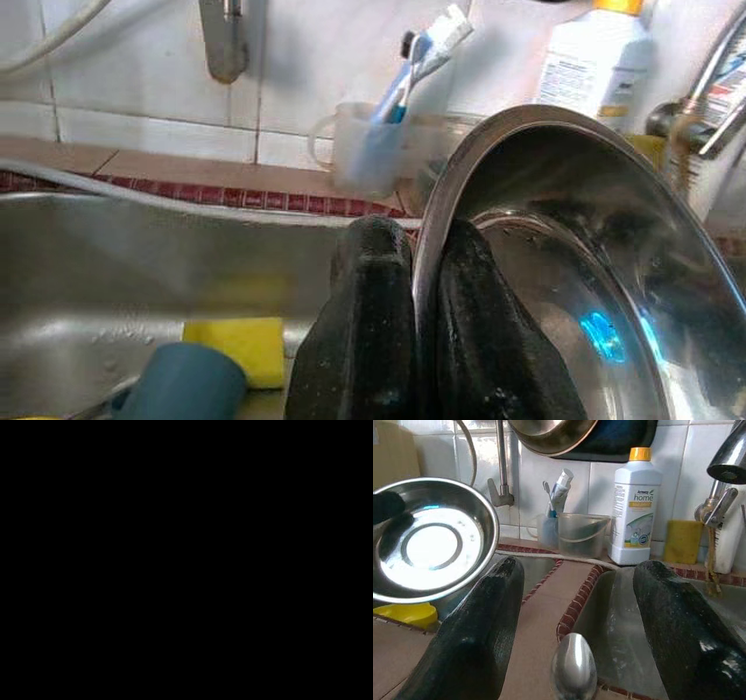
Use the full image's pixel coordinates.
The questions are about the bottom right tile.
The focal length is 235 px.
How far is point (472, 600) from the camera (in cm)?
6.6
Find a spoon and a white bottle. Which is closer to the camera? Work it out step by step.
Spoon: at (573, 672), depth ≈ 19.7 cm
White bottle: at (636, 507), depth ≈ 44.7 cm
Depths: 19.7 < 44.7
Closer: spoon
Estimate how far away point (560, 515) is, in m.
0.51
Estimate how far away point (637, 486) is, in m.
0.43
